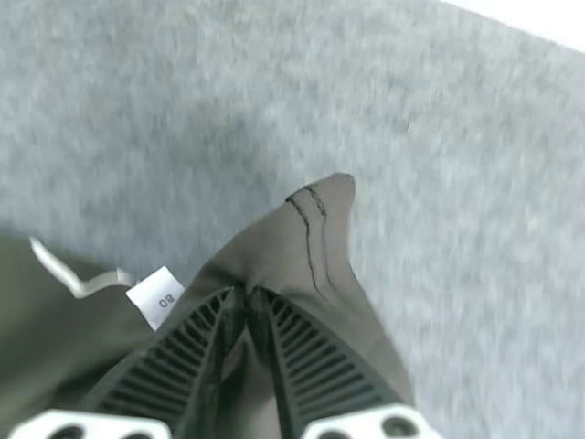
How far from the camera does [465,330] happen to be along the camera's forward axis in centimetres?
20.9

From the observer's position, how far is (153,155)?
0.22 m

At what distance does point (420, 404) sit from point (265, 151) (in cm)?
14.9

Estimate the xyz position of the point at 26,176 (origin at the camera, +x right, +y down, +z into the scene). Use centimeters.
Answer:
(-13.9, -2.2, 21.1)

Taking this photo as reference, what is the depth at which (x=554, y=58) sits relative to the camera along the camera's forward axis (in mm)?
236

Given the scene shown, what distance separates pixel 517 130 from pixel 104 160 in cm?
22.2

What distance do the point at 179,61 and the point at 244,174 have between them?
7.3 centimetres

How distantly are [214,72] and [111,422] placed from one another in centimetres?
19.4

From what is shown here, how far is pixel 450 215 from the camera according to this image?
219 millimetres

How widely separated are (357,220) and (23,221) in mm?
169

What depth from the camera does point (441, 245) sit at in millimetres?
216

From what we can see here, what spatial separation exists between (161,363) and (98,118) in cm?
17.2

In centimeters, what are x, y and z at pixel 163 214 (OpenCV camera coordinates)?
(-6.9, -0.3, 21.0)

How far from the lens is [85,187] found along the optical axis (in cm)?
21.1

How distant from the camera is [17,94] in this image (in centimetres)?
22.0

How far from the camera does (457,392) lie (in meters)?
0.20

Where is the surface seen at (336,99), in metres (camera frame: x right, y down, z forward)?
(0.021, -0.066, 0.226)

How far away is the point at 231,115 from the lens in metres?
0.22
